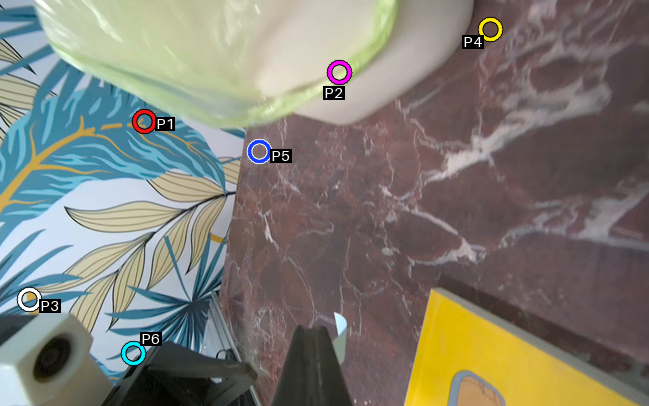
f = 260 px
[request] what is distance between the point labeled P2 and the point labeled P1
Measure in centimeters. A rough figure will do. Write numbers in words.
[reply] Fifty-seven centimetres.
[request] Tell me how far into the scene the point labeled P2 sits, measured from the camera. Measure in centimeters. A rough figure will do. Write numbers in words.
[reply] Eighteen centimetres.
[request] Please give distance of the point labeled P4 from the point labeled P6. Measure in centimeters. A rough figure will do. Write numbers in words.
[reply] Ninety centimetres.
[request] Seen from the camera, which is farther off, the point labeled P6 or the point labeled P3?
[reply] The point labeled P6.
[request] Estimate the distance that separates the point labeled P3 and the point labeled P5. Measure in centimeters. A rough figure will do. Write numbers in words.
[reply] Fifty-five centimetres.
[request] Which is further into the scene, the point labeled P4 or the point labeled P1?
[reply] The point labeled P1.
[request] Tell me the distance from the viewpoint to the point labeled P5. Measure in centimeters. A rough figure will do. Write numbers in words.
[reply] Fifty-five centimetres.
